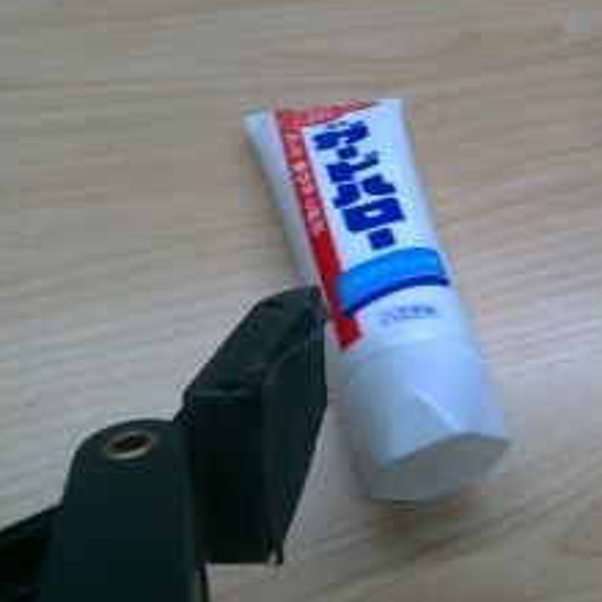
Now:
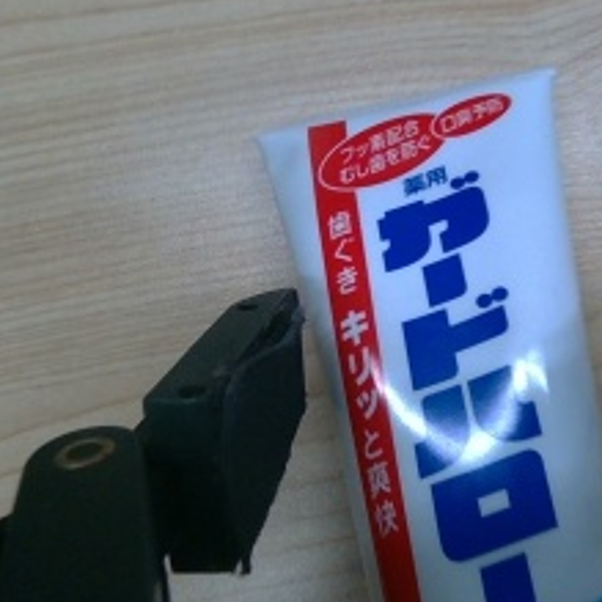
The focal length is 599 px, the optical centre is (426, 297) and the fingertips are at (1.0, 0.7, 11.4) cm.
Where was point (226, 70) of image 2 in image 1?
[221, 106]
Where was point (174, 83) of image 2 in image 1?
[190, 111]
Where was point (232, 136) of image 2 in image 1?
[224, 133]
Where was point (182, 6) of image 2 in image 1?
[198, 80]
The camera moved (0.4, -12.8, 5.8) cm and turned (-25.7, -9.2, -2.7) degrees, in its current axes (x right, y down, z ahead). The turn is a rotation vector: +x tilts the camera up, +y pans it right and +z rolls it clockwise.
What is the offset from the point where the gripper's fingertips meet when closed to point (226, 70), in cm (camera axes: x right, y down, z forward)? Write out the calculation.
In image 1: (221, 106)
Lens distortion: small
Without the rotation = (221, 106) rotated by (25.7, 9.2, 2.7) degrees = (299, -260)
Parallax in y = -260 - 70 = -330 px
Pixels from centre = -260 - 297 = -557 px
Depth = (focal length · move down - pixels from centre · move ahead) / parallax = (599 · (-12.8) - (-557) · 5.8) / (-330) = (-7667.2 - (-3230.6)) / (-330) = -4436.6 / (-330) = 13.4 cm
Right of the camera = (x - centre x) · depth / focal length = (226 - 426) · 13.4 / 599 = -4.5 cm
Down from the camera = (y - centre y) · depth / focal length = (70 - 297) · 13.4 / 599 = -5.1 cm
Offset = (right, down, depth) - fingertips = (-4.5, -5.1, 13.4) - (1.0, 0.7, 11.4) = (-5.5, -5.8, 2.0) cm
Would closing now pinch that exact spot? no
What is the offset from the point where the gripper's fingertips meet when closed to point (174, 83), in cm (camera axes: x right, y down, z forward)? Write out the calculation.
In image 1: (190, 111)
Lens distortion: small
Without the rotation = (190, 111) rotated by (25.7, 9.2, 2.7) degrees = (263, -249)
Parallax in y = -249 - 83 = -332 px
Pixels from centre = -249 - 297 = -546 px
Depth = (focal length · move down - pixels from centre · move ahead) / parallax = (599 · (-12.8) - (-546) · 5.8) / (-332) = (-7667.2 - (-3166.8)) / (-332) = -4500.4 / (-332) = 13.6 cm
Right of the camera = (x - centre x) · depth / focal length = (174 - 426) · 13.6 / 599 = -5.7 cm
Down from the camera = (y - centre y) · depth / focal length = (83 - 297) · 13.6 / 599 = -4.9 cm
Offset = (right, down, depth) - fingertips = (-5.7, -4.9, 13.6) - (1.0, 0.7, 11.4) = (-6.7, -5.6, 2.2) cm
Would closing now pinch that exact spot? no
